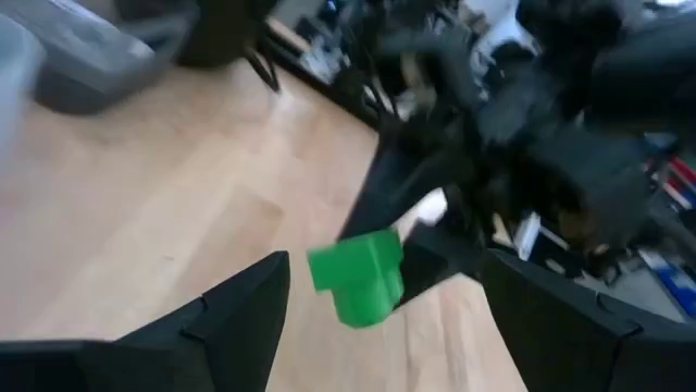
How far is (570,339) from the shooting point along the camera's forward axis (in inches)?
2.73

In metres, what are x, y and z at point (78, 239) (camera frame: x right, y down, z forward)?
(-0.161, 0.023, 0.207)

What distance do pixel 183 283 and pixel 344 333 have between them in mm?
122

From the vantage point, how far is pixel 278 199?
330mm

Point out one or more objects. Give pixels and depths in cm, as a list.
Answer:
- green brick (360, 277): 15.2 cm

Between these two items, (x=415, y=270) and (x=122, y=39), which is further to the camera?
(x=122, y=39)

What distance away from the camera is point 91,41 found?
0.258 meters

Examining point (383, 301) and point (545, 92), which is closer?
point (383, 301)

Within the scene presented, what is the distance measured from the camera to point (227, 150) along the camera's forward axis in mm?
335

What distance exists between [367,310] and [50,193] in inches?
8.20

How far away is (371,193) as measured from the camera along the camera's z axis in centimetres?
18.2

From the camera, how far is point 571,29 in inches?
7.86

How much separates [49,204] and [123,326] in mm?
90

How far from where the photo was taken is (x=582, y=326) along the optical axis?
0.217ft

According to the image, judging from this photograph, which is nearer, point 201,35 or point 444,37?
point 444,37

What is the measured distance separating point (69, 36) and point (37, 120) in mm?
64

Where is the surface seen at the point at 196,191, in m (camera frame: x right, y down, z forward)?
(-0.124, -0.007, 0.281)

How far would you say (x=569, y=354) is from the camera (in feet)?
0.229
